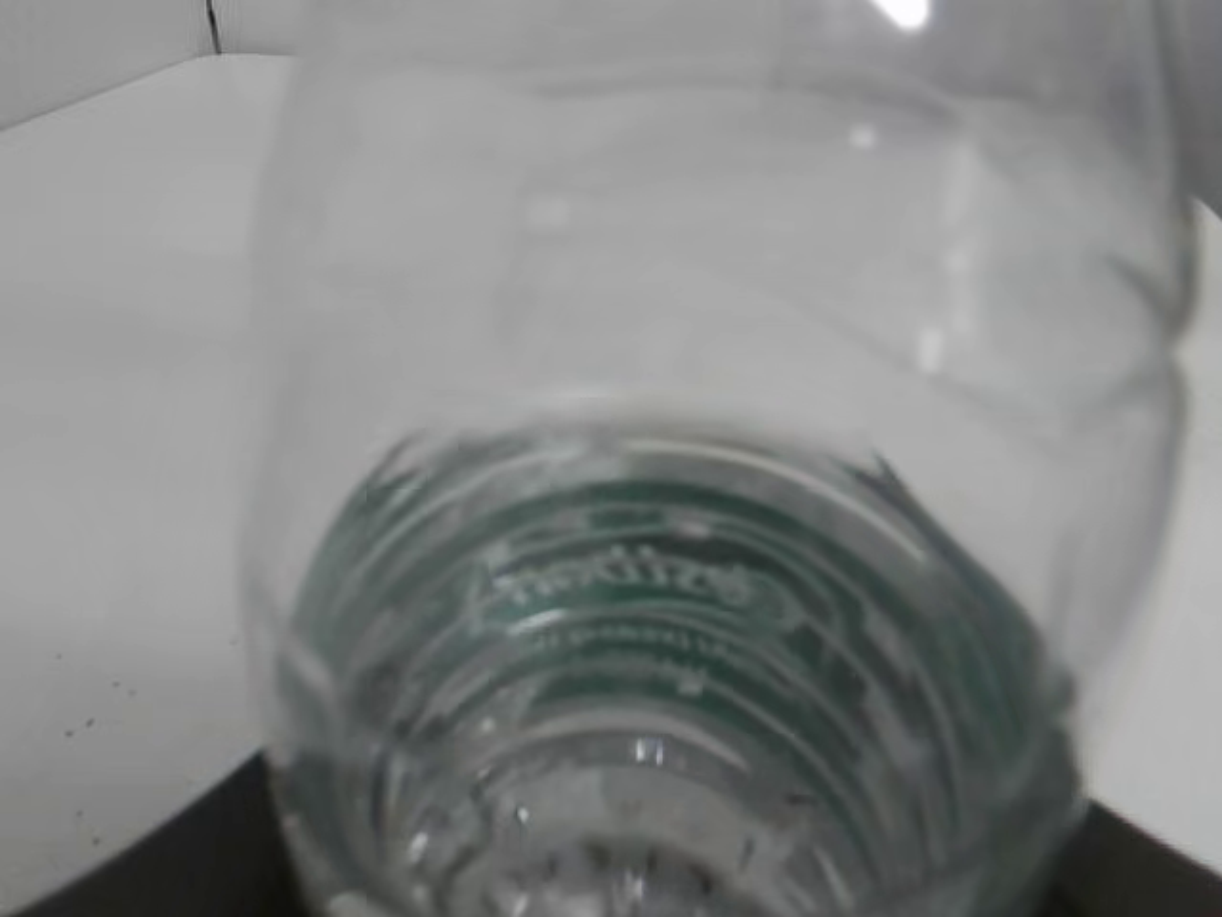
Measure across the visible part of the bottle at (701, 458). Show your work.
Real size ≈ 25.1 cm
Edges: (256, 458), (1175, 458)
Apparent size = 1175 - 256 = 919 px
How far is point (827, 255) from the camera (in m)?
0.367
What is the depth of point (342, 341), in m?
0.301
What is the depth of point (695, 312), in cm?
32.7
